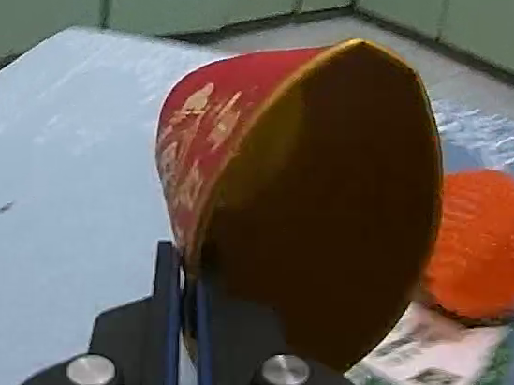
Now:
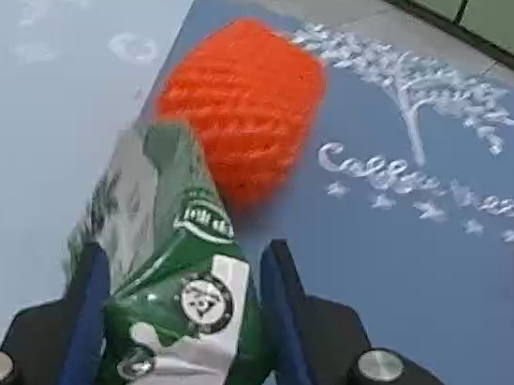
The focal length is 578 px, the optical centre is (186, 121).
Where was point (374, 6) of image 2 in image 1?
[450, 68]
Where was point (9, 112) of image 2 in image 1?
[147, 183]
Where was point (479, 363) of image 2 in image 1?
out of view
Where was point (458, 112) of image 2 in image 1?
out of view
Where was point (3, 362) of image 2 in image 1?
on the gripper
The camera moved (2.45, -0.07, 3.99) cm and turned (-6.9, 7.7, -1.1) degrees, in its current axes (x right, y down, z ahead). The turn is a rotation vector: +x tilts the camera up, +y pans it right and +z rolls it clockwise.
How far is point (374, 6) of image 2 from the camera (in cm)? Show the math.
Match in image 1: (450, 68)
Lens distortion: too large to triangulate
Estimated depth ≈ 225.0 cm
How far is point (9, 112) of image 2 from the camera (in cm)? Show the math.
Match in image 1: (147, 183)
Lens distortion: too large to triangulate
Estimated depth ≈ 29.7 cm
